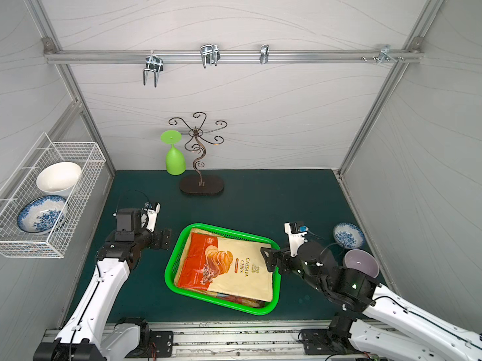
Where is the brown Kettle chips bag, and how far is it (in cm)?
(245, 301), 78.8 cm
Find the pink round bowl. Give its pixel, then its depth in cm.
(362, 261), 90.6 cm
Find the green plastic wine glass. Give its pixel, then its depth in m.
(176, 167), 0.988 m
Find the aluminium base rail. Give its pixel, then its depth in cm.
(239, 348), 74.2 cm
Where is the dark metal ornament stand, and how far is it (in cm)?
(191, 185), 117.1 cm
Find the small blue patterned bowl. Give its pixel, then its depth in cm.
(349, 236), 99.3 cm
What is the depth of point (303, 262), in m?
0.55
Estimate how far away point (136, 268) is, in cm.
68.0
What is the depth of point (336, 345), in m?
0.67
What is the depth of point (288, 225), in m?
0.66
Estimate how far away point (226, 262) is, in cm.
80.6
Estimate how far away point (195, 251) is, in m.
0.82
